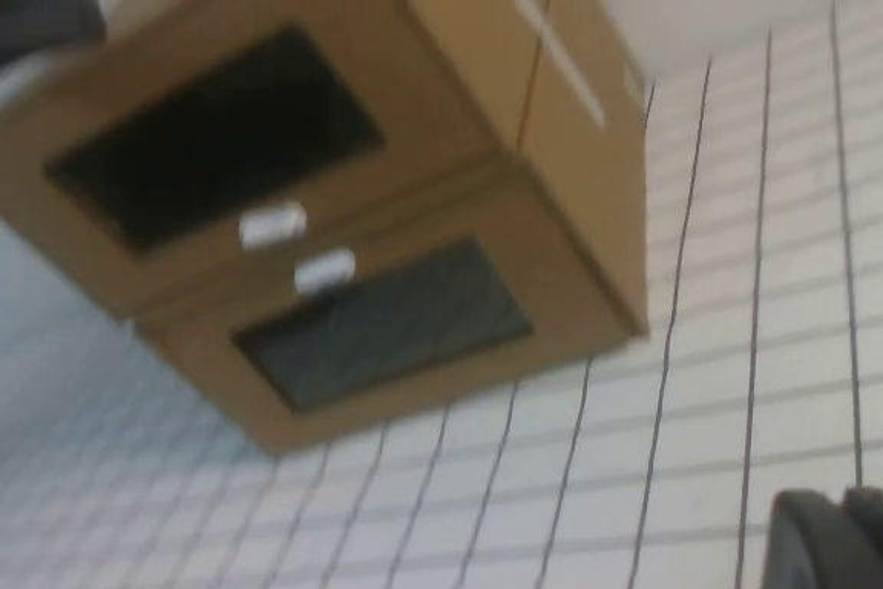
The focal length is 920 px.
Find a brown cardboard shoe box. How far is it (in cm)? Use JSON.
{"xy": [509, 279], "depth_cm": 49.2}
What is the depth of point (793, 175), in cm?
55.6
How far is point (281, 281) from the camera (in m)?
0.516
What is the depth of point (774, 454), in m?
0.412
